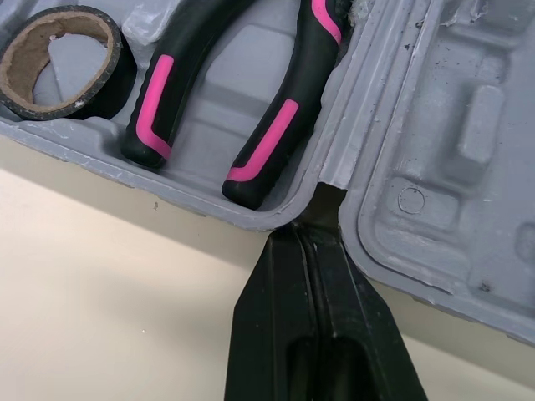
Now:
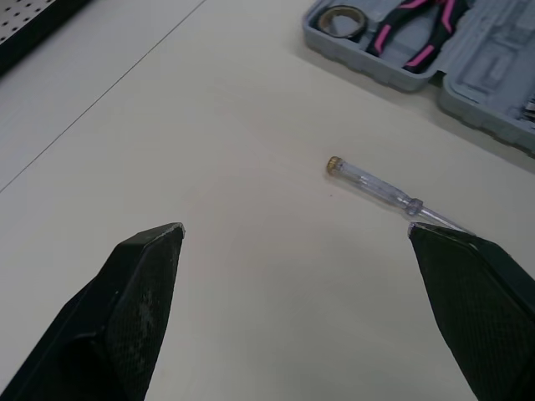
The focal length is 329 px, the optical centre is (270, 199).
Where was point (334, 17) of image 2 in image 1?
[52, 46]
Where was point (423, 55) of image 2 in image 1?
[274, 137]
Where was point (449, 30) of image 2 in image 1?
[334, 33]
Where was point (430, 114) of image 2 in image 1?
hidden
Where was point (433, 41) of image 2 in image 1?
[300, 77]
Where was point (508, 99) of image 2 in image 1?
[517, 211]
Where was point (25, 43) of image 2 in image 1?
out of view
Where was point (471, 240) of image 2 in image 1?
on the gripper
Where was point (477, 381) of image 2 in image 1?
on the gripper
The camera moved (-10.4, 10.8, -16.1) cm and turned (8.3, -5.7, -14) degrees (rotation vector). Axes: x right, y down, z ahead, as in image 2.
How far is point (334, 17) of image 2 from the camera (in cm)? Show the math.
Same point in image 1: (52, 46)
Lens distortion: small
With the camera's turn undone = (52, 46) rotated by (-8.3, 5.7, 14) degrees = (140, 68)
Shift in x = 140 - 334 = -194 px
Pixels from centre = 140 - 270 = -130 px
Depth = (focal length * move right - pixels from centre * move ahead) / shift = (329 * (-10.4) - (-130) * (-16.1)) / (-194) = (-3421.6 - 2093) / (-194) = -5514.6 / (-194) = 28.4 cm
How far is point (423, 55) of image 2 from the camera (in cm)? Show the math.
Same point in image 1: (274, 137)
Lens distortion: small
With the camera's turn undone = (274, 137) rotated by (-8.3, 5.7, 14) degrees = (315, 191)
Shift in y = 191 - 55 = 136 px
Pixels from centre = 191 - 199 = -8 px
Depth = (focal length * move down - pixels from centre * move ahead) / shift = (329 * 10.8 - (-8) * (-16.1)) / 136 = (3553.2 - 128.8) / 136 = 3424.4 / 136 = 25.2 cm
